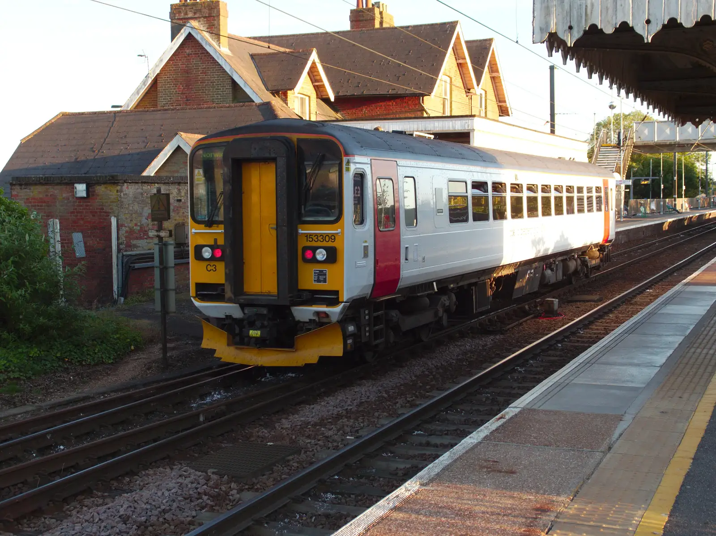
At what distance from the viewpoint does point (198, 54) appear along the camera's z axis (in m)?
29.3

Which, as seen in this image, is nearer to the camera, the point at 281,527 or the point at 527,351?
the point at 281,527

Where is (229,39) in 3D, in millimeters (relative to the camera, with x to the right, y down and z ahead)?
(-5017, -8956, 30406)

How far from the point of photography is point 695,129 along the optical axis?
179 ft

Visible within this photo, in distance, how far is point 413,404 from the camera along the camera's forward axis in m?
9.16

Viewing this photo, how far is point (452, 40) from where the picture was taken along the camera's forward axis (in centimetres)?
3244

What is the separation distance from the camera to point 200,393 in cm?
951

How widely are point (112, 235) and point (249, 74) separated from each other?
13913 mm

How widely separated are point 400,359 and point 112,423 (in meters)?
4.57

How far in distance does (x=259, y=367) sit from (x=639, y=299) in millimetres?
10630

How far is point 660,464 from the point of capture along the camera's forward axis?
5.94m

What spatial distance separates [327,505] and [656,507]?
2.40m

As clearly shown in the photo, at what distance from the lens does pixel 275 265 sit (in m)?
9.60

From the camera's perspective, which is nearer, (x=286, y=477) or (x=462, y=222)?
(x=286, y=477)

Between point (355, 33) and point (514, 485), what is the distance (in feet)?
104

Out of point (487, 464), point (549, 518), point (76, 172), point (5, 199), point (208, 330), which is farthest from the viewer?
point (76, 172)

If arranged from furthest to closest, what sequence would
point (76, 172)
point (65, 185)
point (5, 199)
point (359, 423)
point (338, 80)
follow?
point (338, 80)
point (76, 172)
point (65, 185)
point (5, 199)
point (359, 423)

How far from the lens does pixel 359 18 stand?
127 feet

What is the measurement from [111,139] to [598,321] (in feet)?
54.1

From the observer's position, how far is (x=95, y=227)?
1653 cm

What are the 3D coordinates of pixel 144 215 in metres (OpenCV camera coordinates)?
(-4.67, -1.14, 16.97)

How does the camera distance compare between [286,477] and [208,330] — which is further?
[208,330]

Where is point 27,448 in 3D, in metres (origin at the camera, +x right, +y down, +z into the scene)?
(-3.11, 1.70, 7.32)
